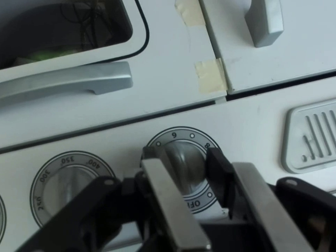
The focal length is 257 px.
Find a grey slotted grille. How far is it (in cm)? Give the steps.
Position in the image: (326, 133)
Opposite edges: (314, 104), (328, 162)
Size in the image = sqrt((328 - 314)^2 + (162 - 104)^2) = 60 px
Actual size: about 4.0 cm
Depth = focal length * actual size / size in the image = 257 * 4.0 / 60 = 17.1 cm
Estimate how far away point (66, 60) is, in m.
0.18
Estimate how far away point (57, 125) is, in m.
0.17
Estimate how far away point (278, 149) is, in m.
0.17
